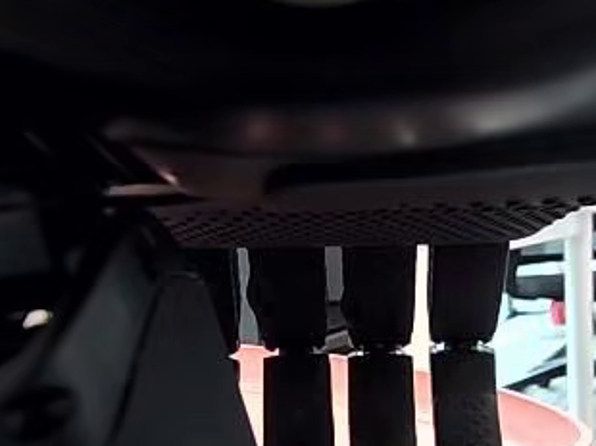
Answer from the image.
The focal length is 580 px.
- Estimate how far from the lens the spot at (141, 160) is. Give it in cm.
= 6.1
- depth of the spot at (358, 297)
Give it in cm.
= 14.2
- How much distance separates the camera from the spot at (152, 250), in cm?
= 6.4
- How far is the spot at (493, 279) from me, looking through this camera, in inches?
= 5.2
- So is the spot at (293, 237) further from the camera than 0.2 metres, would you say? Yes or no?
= no
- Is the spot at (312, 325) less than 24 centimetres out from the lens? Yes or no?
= yes
